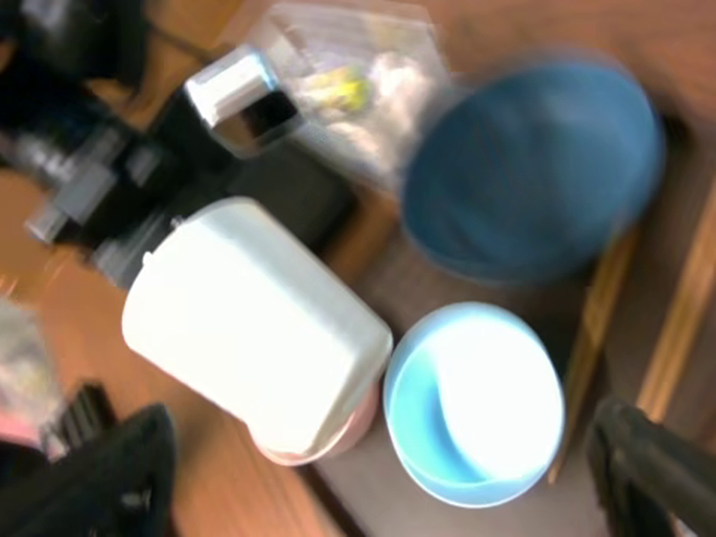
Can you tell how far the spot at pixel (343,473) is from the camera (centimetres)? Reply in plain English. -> The depth of the spot at pixel (343,473) is 39.7 centimetres.
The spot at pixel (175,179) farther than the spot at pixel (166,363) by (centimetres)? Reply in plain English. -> Taking the spot at pixel (166,363) as the reference, the spot at pixel (175,179) is farther away by 4.2 centimetres.
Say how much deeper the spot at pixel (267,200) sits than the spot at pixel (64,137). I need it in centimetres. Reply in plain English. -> The extra depth of the spot at pixel (267,200) over the spot at pixel (64,137) is 31.4 centimetres.
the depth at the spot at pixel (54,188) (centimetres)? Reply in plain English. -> Along the camera's viewing axis, the spot at pixel (54,188) is 23.7 centimetres out.
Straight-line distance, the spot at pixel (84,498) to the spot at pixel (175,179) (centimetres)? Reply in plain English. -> A string stretched from the spot at pixel (84,498) to the spot at pixel (175,179) would measure 17.4 centimetres.
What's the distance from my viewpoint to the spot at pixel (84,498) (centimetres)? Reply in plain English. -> From the lens, the spot at pixel (84,498) is about 6.8 centimetres away.
